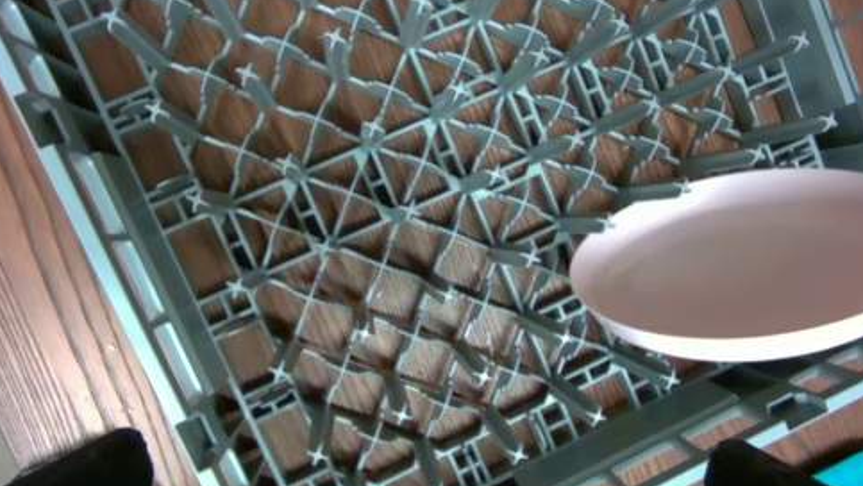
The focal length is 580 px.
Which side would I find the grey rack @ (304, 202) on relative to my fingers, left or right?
Left
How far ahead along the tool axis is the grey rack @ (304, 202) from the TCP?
Approximately 307 mm
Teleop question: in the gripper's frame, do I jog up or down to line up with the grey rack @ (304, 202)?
Down
